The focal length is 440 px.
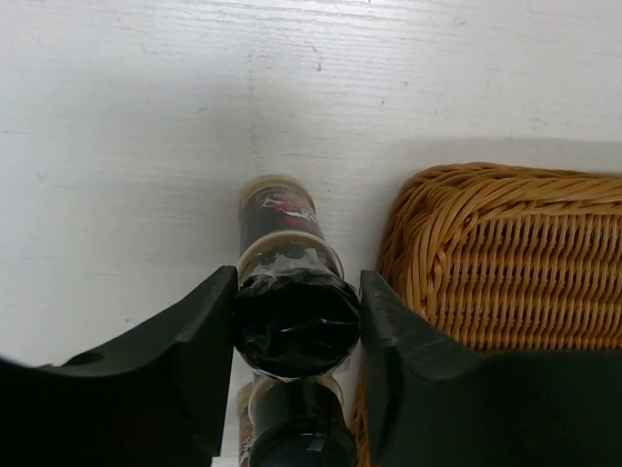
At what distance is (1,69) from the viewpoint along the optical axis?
0.187 meters

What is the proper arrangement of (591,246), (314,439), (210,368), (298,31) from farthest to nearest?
1. (591,246)
2. (298,31)
3. (314,439)
4. (210,368)

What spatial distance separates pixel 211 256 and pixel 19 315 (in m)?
0.108

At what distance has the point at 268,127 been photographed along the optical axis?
211 mm

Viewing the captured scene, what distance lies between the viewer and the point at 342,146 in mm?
219

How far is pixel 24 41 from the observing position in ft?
0.603

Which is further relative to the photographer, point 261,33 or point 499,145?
point 499,145

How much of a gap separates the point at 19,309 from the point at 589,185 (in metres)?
0.283

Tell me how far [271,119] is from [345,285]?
10.6 cm

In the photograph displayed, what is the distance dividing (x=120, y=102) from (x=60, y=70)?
0.089 ft

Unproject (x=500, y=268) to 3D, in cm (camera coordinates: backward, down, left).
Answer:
(-25.3, 2.0, -11.1)

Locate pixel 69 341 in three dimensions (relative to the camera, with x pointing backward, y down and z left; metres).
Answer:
(-0.244, 0.061, 0.135)

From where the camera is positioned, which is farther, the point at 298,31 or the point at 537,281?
the point at 537,281

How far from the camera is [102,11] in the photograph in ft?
0.600

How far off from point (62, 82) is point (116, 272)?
0.315ft

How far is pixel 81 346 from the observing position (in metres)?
0.246

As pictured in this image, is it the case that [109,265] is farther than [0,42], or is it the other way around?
[109,265]

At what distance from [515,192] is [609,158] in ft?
0.365

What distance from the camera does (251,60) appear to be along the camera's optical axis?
197mm

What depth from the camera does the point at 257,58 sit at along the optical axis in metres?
0.198

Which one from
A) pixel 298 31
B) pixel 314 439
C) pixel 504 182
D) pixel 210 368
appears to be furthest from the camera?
pixel 298 31

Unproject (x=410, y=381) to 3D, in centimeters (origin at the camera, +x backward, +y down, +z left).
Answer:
(-5.9, 2.0, -1.3)

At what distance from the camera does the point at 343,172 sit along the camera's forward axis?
224mm
